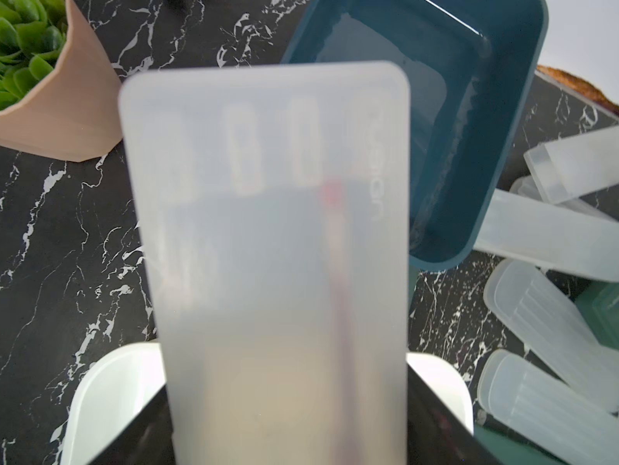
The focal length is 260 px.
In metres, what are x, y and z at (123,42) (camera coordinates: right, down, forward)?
(-0.220, -0.211, 0.290)

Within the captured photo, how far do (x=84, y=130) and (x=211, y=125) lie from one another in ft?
0.821

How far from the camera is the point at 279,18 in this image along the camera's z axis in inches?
12.93

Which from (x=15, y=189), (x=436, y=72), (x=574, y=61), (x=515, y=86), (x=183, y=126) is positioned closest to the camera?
(x=183, y=126)

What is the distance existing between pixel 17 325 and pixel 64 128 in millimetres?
201

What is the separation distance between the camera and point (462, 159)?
336mm

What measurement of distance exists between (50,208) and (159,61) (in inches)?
7.80

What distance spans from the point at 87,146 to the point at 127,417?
0.256 meters

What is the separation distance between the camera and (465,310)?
1.136ft

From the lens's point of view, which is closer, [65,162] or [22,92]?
[22,92]

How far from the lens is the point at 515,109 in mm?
295

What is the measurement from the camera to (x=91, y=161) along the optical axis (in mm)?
275

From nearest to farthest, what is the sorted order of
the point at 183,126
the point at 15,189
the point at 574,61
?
the point at 183,126, the point at 15,189, the point at 574,61

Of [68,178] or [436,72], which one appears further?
[436,72]

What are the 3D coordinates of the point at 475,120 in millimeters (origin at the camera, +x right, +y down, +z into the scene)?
(215, -137, 348)

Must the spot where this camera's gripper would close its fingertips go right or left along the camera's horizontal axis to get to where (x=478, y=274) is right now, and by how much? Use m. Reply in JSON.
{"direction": "right", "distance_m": 0.225}

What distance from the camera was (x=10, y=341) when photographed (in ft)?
0.816

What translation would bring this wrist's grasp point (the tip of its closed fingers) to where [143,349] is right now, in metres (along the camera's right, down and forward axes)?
(-0.132, 0.042, 0.112)

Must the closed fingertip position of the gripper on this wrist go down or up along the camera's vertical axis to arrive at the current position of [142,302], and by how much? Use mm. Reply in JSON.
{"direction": "down", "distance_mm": 23}

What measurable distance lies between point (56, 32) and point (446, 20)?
0.439m

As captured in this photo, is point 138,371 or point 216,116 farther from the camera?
point 138,371

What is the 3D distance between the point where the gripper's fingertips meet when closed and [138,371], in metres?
0.252

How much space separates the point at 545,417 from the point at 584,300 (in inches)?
5.68

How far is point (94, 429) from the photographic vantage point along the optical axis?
0.206 meters

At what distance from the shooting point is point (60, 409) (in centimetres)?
25.3

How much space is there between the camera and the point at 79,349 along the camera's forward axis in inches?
10.24

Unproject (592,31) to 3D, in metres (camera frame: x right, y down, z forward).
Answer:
(0.374, -0.249, 0.360)
